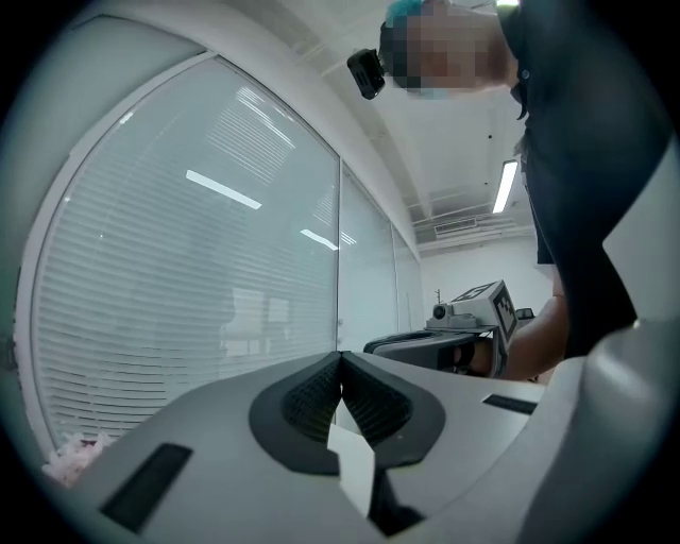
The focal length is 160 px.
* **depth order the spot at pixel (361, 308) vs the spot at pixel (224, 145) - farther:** the spot at pixel (361, 308)
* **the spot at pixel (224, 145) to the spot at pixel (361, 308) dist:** 1.069 m
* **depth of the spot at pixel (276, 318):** 0.553 m
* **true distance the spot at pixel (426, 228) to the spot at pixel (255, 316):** 3.833 m
